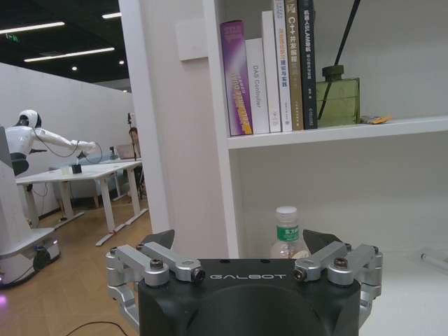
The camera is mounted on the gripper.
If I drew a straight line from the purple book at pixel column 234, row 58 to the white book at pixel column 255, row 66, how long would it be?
1.6 in
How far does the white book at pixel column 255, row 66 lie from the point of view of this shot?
19.3 in
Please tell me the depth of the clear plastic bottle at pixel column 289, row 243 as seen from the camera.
19.8 in
